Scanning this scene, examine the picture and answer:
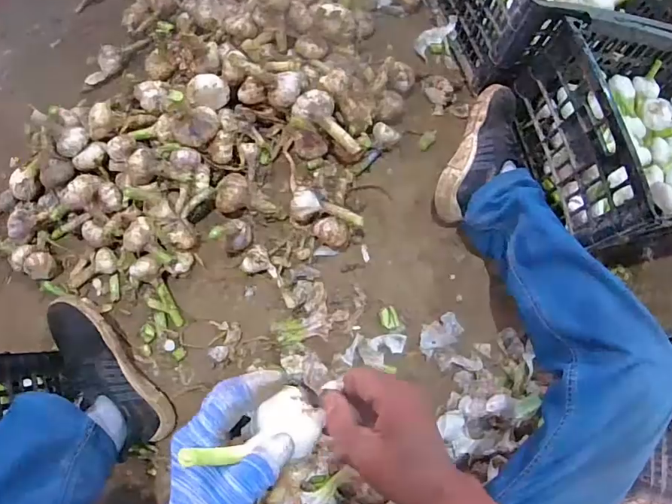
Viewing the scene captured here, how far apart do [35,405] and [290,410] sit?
0.362m

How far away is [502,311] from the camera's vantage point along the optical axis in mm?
710

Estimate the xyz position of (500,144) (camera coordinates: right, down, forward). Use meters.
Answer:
(0.259, -0.167, 0.677)

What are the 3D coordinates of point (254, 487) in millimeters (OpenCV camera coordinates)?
(-50, 156, 275)

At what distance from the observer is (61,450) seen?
424mm

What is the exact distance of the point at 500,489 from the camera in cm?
42.2

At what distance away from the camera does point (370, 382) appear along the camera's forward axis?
1.074 feet

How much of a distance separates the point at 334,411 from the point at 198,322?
0.394 metres

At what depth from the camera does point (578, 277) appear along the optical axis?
1.602 feet

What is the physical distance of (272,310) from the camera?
685 millimetres

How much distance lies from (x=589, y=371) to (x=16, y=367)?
0.674 meters

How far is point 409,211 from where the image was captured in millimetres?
741

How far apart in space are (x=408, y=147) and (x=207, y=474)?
623 millimetres

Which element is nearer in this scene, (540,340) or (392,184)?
(540,340)

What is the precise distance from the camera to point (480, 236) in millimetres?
660

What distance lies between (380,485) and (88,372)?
46.2 centimetres

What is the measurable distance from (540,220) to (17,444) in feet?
2.252

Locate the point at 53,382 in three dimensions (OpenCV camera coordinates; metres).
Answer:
(-0.421, 0.195, 0.583)

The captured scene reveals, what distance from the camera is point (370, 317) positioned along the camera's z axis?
67.8cm
